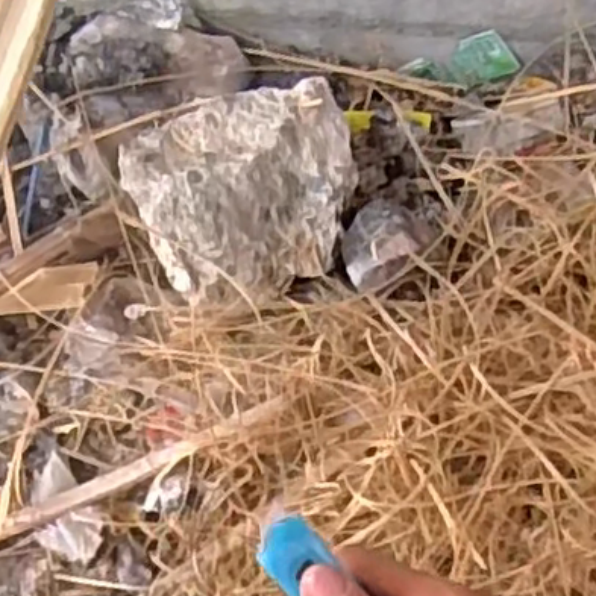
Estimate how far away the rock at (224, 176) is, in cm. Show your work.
Edges: (143, 228), (351, 134)
Real span ≈ 22.0 cm
Span in pixels = √((351 − 143)² + (228 − 134)²) = 228 px
Focal length ≈ 960 px
Distance from the camera = focal length × real span ÷ span in pixels = 960 × 22.0 ÷ 228 = 92.6 cm
